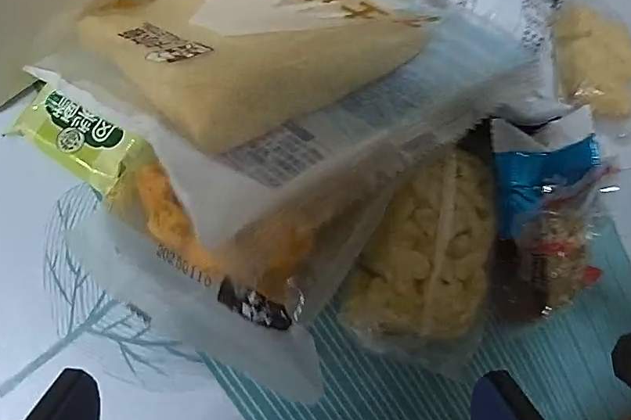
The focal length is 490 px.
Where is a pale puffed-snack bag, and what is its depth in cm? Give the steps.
Location: (428, 254)
Opposite edges: (398, 354), (458, 149)
Apparent size = √((458 − 398)² + (354 − 149)²) = 214 px
True size ≈ 8.8 cm
Distance from the camera = focal length × true size / apparent size = 490 × 8.8 / 214 = 20.1 cm
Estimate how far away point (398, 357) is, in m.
0.200
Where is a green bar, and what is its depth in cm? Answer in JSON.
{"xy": [76, 133], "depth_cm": 18.0}
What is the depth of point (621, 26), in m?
0.232
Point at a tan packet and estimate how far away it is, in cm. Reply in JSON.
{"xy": [252, 51], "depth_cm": 12.5}
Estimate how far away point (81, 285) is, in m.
0.188
